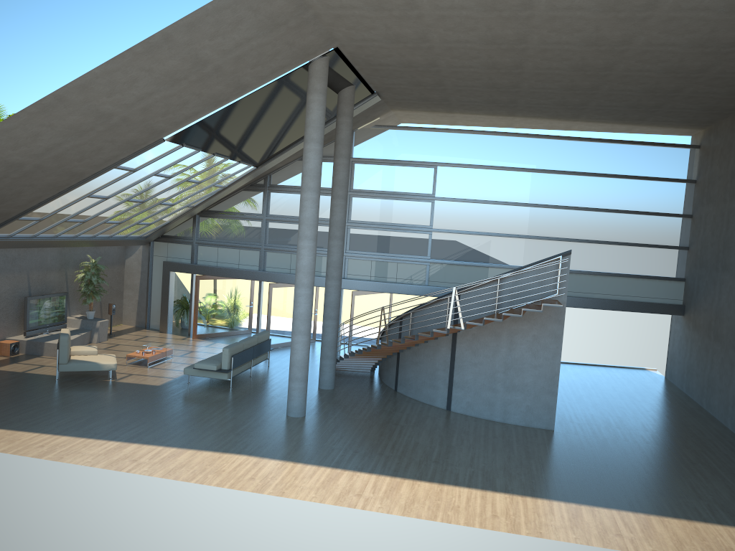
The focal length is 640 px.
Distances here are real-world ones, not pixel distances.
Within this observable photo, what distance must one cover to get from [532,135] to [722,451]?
30.8 ft

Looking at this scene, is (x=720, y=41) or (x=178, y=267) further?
(x=178, y=267)

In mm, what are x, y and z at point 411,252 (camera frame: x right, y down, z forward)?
(1264, -647, 18226)

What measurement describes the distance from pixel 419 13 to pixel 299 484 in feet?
24.0

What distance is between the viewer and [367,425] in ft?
40.1

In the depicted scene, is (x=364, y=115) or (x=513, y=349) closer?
(x=513, y=349)

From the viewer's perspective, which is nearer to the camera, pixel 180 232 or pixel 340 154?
pixel 340 154

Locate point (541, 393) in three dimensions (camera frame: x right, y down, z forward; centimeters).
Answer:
(350, 237, 1279)

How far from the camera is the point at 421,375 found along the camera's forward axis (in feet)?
46.6

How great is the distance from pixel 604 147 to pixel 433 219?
515cm

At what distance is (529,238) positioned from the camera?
58.8 ft

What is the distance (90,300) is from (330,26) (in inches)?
499

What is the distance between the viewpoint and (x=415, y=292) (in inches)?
708

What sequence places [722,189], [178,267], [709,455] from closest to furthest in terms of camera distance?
[709,455] < [722,189] < [178,267]

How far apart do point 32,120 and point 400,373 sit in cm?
909

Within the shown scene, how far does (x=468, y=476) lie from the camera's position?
10035 mm

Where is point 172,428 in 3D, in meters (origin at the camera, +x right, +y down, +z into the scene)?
(-3.45, 2.71, 11.25)

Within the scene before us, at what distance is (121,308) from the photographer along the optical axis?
21080 millimetres

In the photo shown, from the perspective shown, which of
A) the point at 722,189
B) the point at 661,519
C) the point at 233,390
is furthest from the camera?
the point at 722,189

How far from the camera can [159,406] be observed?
41.0ft

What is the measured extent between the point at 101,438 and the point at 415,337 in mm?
5946

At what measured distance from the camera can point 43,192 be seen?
12718 millimetres

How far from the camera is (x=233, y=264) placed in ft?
64.0
